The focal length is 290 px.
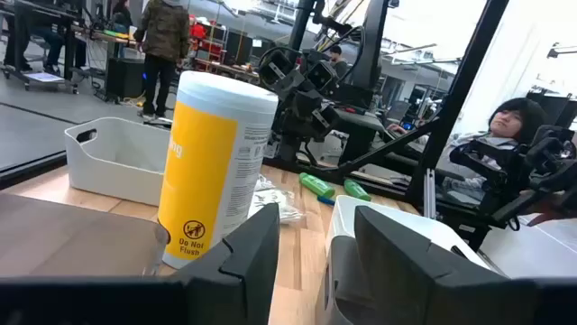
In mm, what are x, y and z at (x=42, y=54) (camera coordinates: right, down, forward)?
(-2694, -1201, 3135)

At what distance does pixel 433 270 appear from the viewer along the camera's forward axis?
0.06 meters

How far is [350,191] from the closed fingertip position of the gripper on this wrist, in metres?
0.60

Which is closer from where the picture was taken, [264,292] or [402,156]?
[264,292]

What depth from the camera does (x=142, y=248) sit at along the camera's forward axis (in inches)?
11.54

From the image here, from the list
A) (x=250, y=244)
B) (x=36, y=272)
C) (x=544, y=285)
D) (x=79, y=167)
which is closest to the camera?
(x=544, y=285)

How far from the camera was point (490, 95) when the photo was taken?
3.38m

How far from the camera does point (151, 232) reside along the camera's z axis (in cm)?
31.7

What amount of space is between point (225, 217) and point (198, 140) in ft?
0.30

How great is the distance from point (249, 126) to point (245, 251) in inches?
9.23

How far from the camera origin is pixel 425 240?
0.245 feet

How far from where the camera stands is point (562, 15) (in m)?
2.99

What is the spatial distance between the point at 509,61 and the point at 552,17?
514mm

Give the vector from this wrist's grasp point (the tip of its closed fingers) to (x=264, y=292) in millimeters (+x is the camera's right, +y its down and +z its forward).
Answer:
(-17, 15, -31)

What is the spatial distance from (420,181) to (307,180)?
31.0 cm

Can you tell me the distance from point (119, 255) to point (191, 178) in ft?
0.32

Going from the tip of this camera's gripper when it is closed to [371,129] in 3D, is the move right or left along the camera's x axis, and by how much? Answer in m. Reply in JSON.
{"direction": "right", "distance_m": 0.219}

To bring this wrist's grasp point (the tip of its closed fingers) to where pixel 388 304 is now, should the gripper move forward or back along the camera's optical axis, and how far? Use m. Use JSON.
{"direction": "back", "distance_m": 0.031}

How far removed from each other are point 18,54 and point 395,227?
3.98m

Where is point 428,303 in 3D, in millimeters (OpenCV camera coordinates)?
(28, 28, 59)

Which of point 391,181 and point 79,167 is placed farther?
point 391,181

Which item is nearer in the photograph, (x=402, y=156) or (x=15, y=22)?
(x=402, y=156)

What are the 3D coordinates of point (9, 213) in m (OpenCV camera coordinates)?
(-0.275, 0.047, 0.282)

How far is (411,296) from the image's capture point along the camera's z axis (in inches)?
2.61

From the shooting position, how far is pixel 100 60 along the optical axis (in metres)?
3.43

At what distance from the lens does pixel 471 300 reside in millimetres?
47

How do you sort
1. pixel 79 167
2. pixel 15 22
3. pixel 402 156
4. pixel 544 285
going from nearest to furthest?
pixel 544 285, pixel 79 167, pixel 402 156, pixel 15 22
